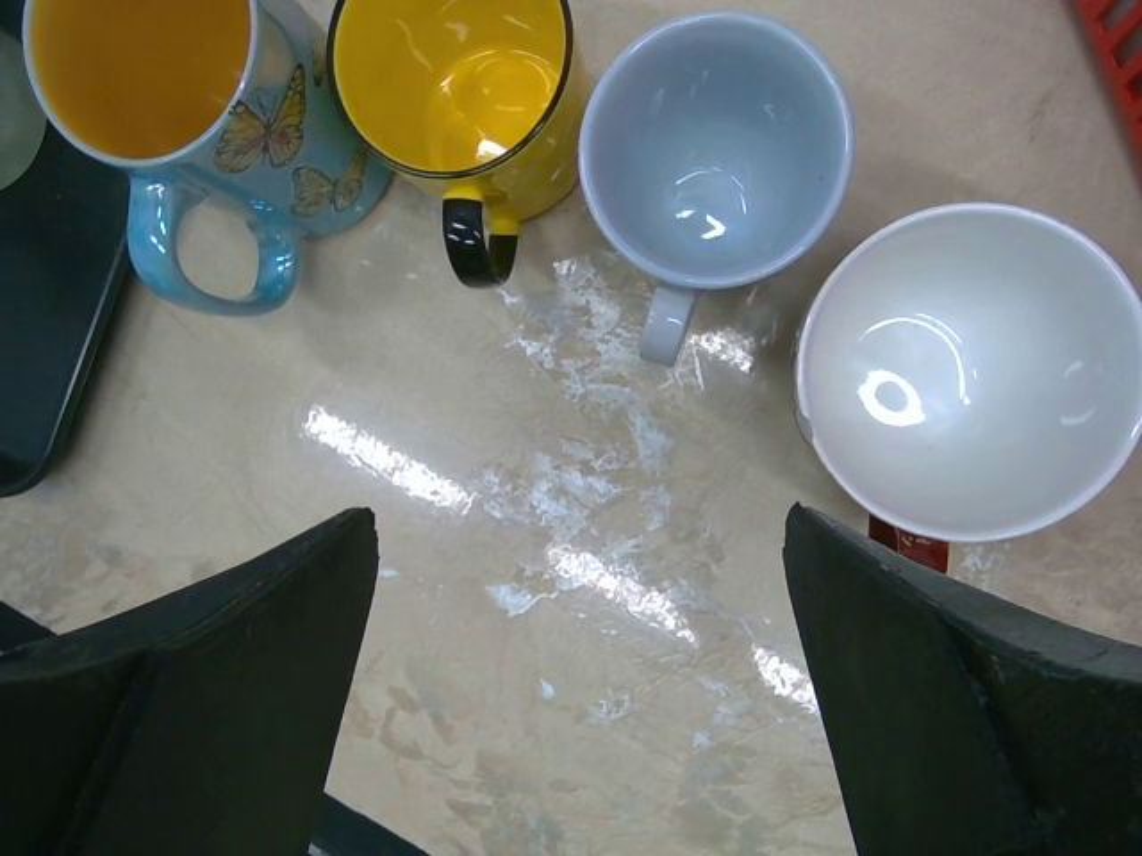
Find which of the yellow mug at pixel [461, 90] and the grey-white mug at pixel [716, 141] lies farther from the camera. The yellow mug
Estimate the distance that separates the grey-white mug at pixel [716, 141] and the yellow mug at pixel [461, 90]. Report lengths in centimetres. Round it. 12 cm
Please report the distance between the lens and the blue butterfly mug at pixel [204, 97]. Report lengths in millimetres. 285 mm
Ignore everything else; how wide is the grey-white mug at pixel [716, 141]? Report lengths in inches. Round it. 3 in
